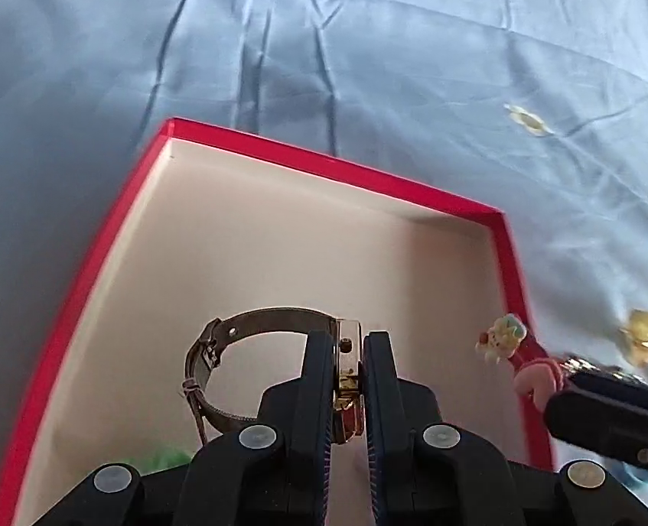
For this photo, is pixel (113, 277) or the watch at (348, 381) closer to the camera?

the watch at (348, 381)

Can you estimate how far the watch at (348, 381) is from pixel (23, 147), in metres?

0.266 metres

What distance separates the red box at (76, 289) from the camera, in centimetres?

17.1 centimetres

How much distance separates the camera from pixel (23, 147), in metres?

0.255 metres

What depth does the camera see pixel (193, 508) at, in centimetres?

6.5 centimetres

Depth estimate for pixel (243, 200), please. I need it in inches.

10.3 inches

